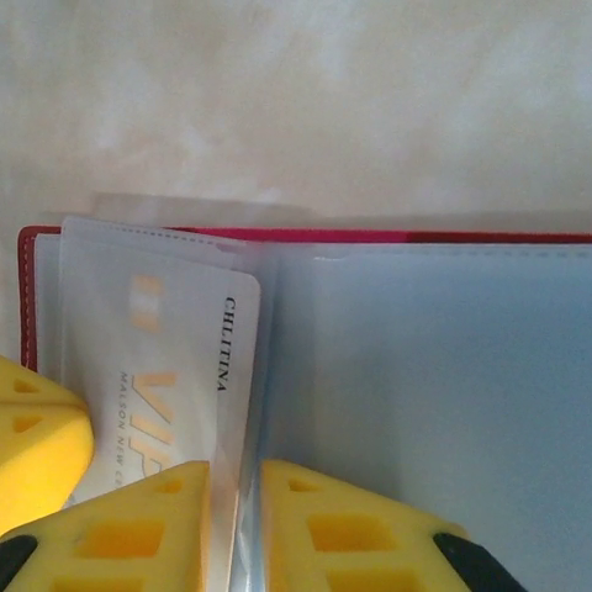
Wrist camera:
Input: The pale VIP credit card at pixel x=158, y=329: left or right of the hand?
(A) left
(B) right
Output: (A)
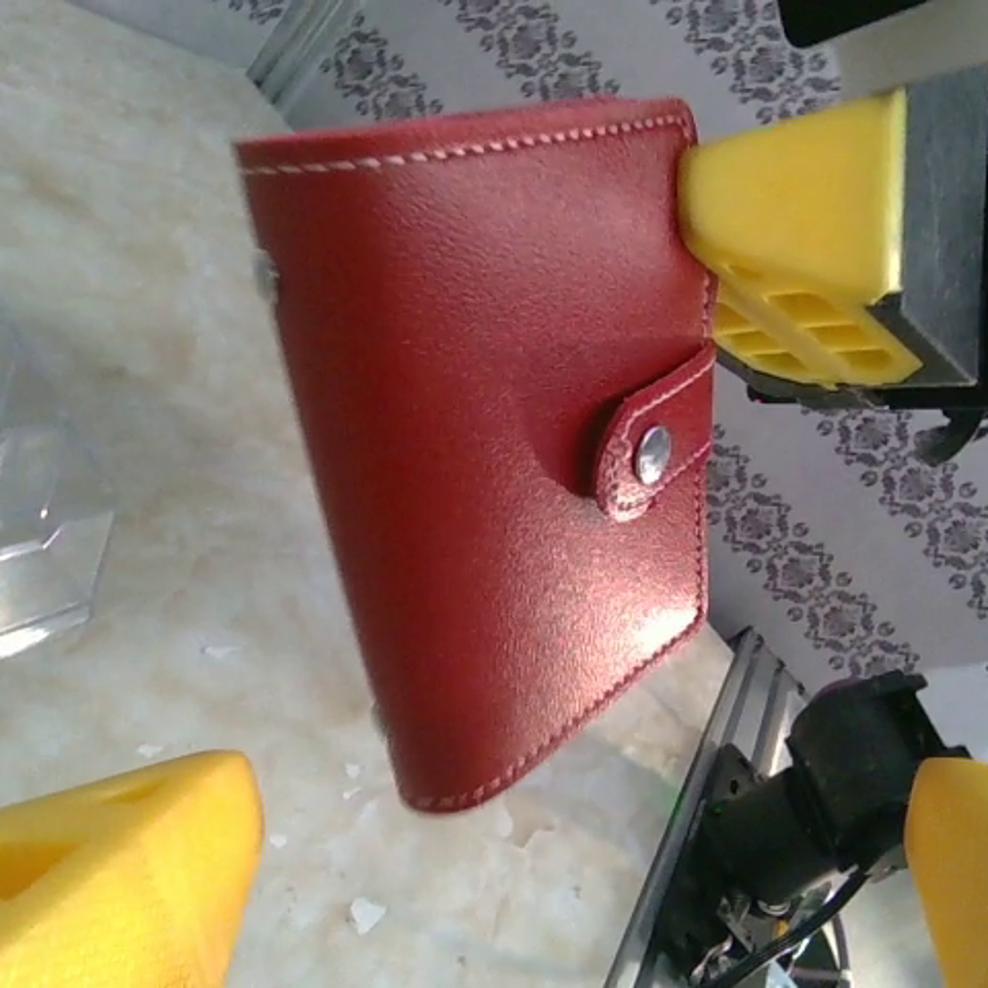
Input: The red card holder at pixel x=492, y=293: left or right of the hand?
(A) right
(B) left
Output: (B)
